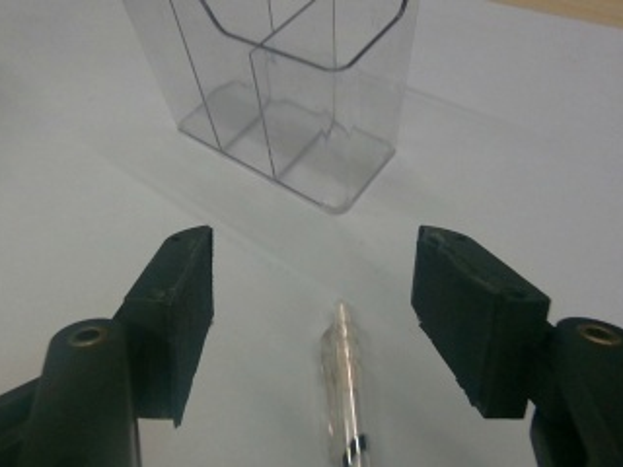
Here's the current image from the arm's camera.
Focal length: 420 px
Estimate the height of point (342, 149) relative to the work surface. 4.7 cm.
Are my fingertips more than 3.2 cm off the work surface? Yes.
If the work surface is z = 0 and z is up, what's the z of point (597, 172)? 0.0 cm.
